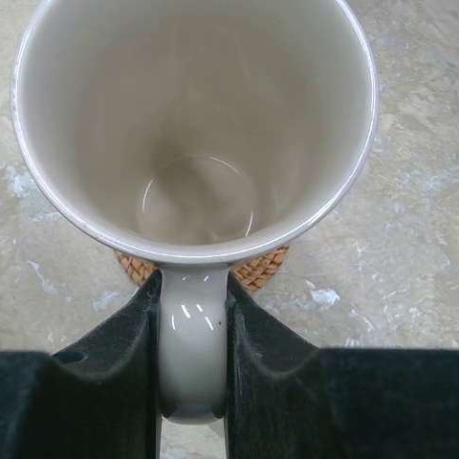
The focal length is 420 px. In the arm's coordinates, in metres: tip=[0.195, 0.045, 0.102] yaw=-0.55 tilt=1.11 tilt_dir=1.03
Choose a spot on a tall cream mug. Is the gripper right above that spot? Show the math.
Tall cream mug: at (196, 112)
Where the gripper would land: (192, 278)
Offset right in the picture ≈ 0.001 m
Offset up in the picture ≈ 0.069 m
Picture right, in the arm's axes = (cos(yaw), sin(yaw)) = (cos(-0.55), sin(-0.55)) = (0.853, -0.523)
Picture up, in the arm's axes = (-sin(yaw), cos(yaw)) = (0.523, 0.853)
Move = offset right × picture right + offset up × picture up = 0.001 × (0.853, -0.523) + 0.069 × (0.523, 0.853) = (0.037, 0.058) m
Target = tip + move = (0.195, 0.045) + (0.037, 0.058) = (0.232, 0.103) m
Distance to move = √(0.037² + 0.058²) = 0.069 m
Lined up (within 0.02 m)? 0.069 ≥ 0.02, so no
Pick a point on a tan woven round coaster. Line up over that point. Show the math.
Tan woven round coaster: at (252, 272)
Where the gripper would land: (192, 278)
Offset right in the picture ≈ 0.030 m
Offset up in the picture ≈ 0.014 m
Picture right, in the arm's axes = (cos(yaw), sin(yaw)) = (cos(-0.55), sin(-0.55)) = (0.853, -0.523)
Picture up, in the arm's axes = (-sin(yaw), cos(yaw)) = (0.523, 0.853)
Move = offset right × picture right + offset up × picture up = 0.030 × (0.853, -0.523) + 0.014 × (0.523, 0.853) = (0.033, -0.004) m
Target = tip + move = (0.195, 0.045) + (0.033, -0.004) = (0.228, 0.041) m
Distance to move = √(0.033² + (-0.004)²) = 0.033 m
Lined up to begin with (within 0.02 m)? 0.033 ≥ 0.02, so no
